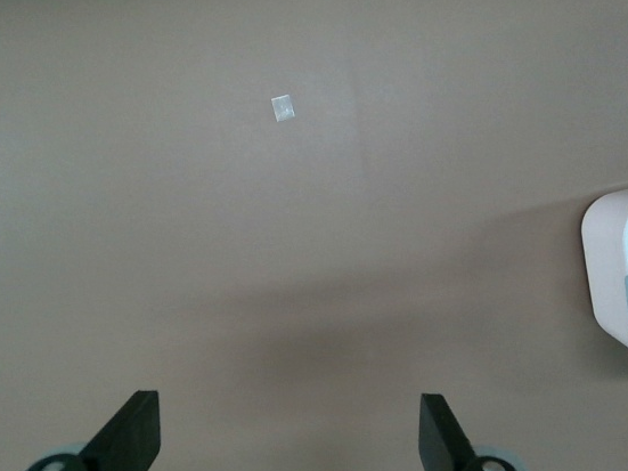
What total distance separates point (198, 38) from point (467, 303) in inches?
19.59

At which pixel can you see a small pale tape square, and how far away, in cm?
(283, 107), 57.0 cm

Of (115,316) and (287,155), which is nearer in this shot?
(287,155)

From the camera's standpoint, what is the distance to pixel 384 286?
0.602 m

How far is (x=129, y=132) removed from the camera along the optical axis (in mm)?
582

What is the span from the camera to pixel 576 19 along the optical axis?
544mm

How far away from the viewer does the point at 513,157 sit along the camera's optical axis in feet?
1.872

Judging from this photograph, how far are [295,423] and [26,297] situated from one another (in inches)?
16.61

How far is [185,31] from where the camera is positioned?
0.560 meters

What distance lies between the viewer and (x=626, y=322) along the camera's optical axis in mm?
480

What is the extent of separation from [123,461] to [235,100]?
1.666 ft

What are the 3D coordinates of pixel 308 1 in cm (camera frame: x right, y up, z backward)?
(-0.7, 29.2, -55.0)

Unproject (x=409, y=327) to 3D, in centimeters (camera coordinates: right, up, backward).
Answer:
(13.3, -12.8, -61.0)

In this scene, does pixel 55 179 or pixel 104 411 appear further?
pixel 104 411

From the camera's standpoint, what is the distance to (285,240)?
23.50 inches

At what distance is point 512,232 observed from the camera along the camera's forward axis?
1.917 ft

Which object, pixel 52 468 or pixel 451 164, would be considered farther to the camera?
pixel 451 164

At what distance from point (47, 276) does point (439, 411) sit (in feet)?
2.084
